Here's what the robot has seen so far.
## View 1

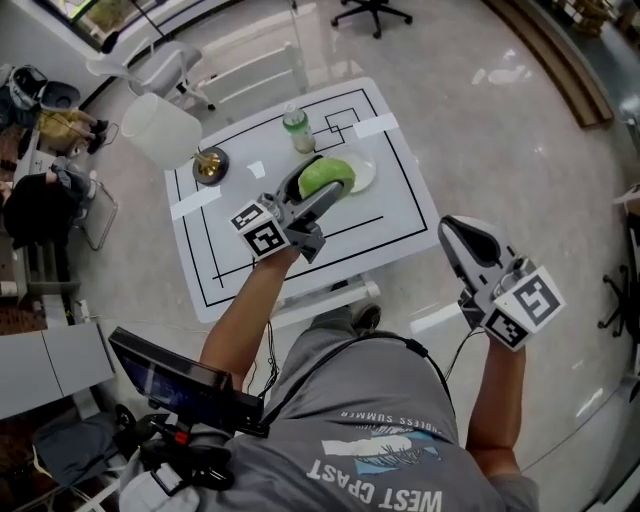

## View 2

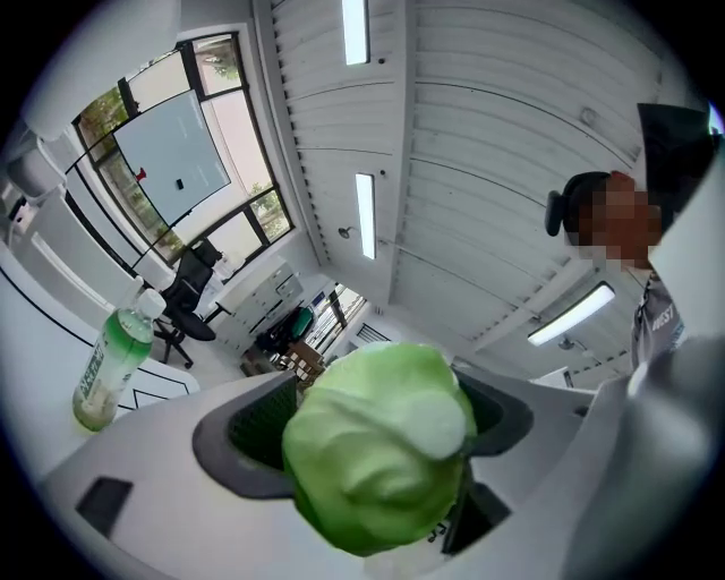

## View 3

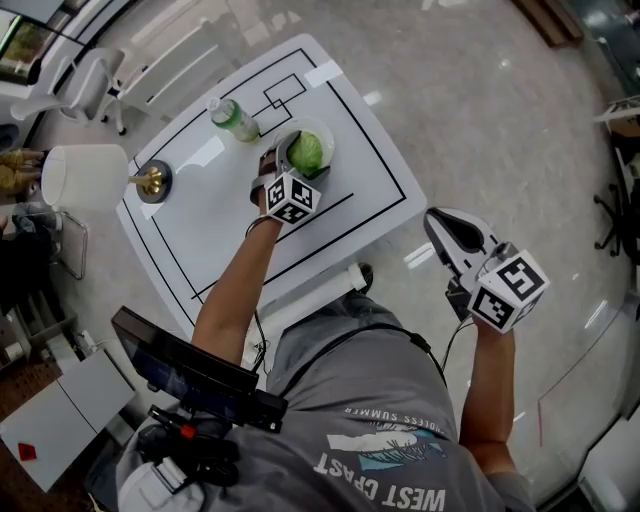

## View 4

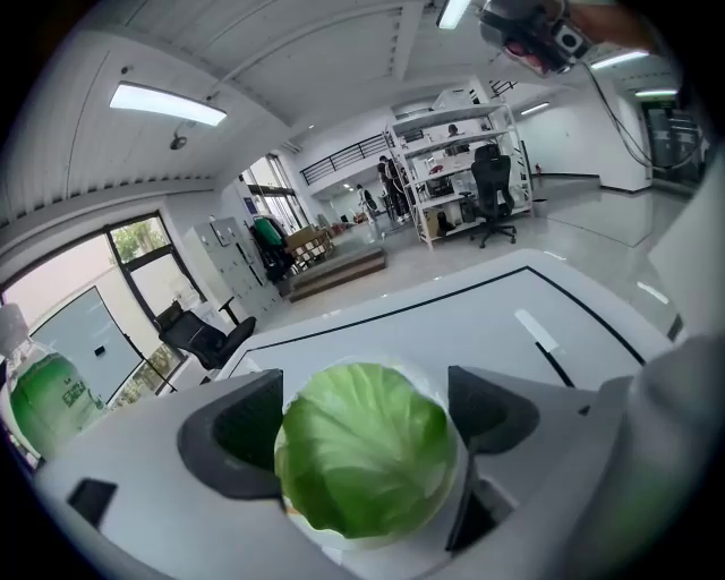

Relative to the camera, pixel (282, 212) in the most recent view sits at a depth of five hundred three centimetres.
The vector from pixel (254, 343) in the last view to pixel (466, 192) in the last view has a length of two hundred eighty-two centimetres.
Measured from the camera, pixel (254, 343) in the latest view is thirty centimetres away.
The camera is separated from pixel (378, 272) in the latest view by two hundred fifty-nine centimetres.
